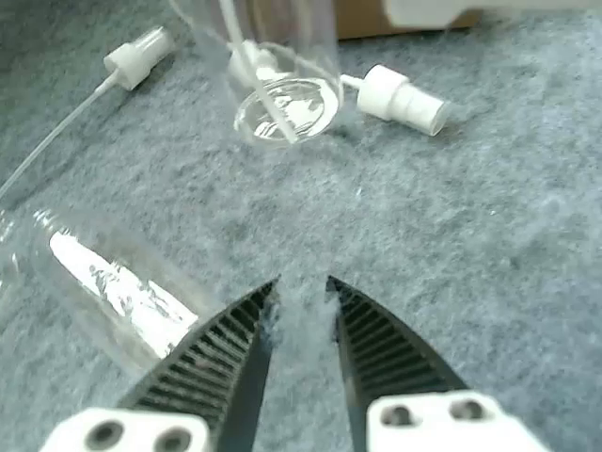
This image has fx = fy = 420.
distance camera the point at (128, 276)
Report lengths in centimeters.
20.9

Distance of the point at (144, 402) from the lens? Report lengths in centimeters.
8.6

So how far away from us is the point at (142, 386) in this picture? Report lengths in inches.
3.5

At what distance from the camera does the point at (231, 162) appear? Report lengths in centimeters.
22.9

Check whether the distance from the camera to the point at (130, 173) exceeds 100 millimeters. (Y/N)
Y.

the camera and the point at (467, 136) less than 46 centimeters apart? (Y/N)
Y.

